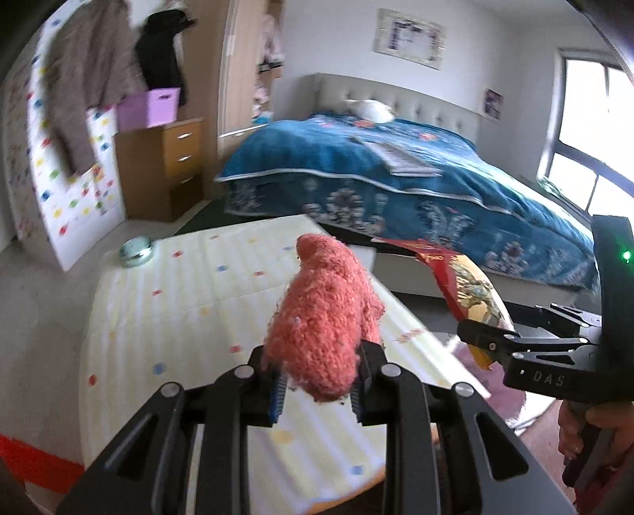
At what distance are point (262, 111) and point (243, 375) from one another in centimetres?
256.8

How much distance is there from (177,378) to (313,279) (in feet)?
0.664

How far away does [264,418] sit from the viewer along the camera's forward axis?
6.2cm

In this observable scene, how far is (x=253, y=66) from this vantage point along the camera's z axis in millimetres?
1357

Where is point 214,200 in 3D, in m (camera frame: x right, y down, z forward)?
(-0.686, -0.456, 1.511)

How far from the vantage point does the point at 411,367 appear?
0.248 metres

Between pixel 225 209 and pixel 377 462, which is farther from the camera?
pixel 225 209

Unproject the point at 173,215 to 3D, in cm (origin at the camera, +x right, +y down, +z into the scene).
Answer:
(-83.4, -30.6, 123.3)

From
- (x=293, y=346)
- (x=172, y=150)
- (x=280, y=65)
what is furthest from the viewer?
(x=280, y=65)

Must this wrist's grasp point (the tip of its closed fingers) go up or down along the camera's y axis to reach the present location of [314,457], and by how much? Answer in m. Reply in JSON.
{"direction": "down", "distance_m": 0.127}

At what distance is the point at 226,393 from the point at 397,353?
24.1cm

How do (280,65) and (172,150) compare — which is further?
(280,65)

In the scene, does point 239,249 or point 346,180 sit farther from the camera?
point 346,180

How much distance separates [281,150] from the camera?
0.498 m

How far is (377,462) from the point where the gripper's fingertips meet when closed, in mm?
151

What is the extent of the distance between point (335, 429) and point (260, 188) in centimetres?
56.8

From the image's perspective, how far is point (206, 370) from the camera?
0.217 metres

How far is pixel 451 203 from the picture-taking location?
21.92 inches

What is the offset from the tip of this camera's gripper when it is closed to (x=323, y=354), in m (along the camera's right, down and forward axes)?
(0.002, -0.006, -0.054)

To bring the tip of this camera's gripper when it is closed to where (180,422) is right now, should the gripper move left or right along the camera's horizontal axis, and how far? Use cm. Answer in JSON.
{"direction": "left", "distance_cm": 4.0}

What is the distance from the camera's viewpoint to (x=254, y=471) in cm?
14.4

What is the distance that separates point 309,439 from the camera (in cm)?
17.6

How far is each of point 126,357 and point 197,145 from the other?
1.444 metres

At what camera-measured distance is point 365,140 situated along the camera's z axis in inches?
28.81

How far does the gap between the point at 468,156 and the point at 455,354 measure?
1819 mm

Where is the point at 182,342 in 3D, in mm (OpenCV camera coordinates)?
(-151, 85, 237)

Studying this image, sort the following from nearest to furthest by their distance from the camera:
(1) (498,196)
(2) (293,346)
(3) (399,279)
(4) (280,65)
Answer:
1. (2) (293,346)
2. (1) (498,196)
3. (3) (399,279)
4. (4) (280,65)
